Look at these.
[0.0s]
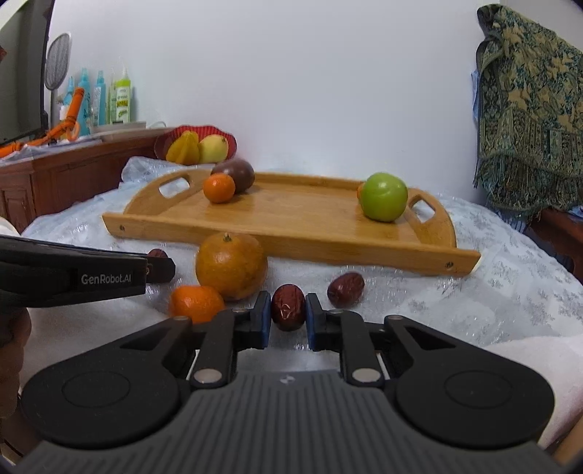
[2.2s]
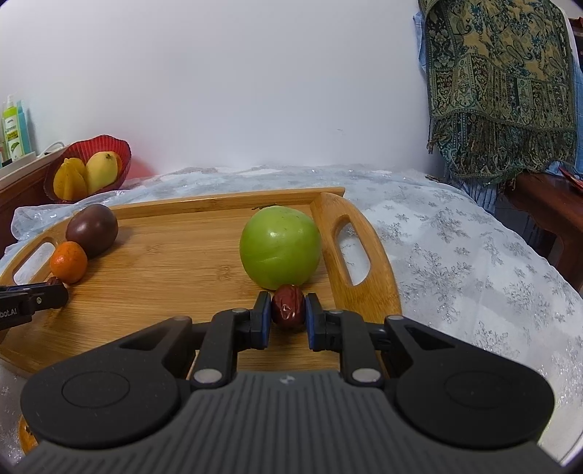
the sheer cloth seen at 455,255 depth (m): 0.237
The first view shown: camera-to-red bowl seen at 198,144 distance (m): 0.609
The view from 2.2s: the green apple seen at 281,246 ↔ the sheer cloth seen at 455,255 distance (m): 0.185
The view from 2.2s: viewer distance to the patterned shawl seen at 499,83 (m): 0.423
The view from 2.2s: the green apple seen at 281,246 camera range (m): 0.173
